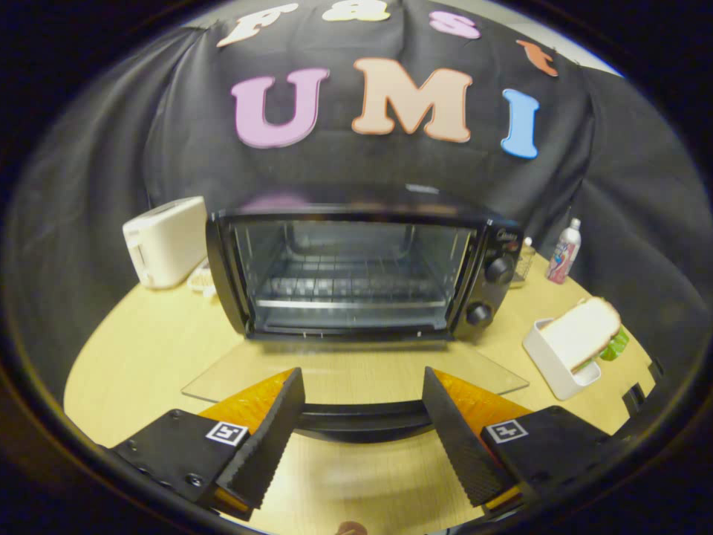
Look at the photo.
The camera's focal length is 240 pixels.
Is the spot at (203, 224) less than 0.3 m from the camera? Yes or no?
No

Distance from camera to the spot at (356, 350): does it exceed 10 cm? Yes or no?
Yes

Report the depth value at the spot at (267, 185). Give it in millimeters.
Looks like 647 mm.

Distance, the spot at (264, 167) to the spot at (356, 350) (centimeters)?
About 61.6 cm.

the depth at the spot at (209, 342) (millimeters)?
That's 291 mm.

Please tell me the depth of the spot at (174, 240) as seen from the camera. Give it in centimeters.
Looks like 36.8 cm.

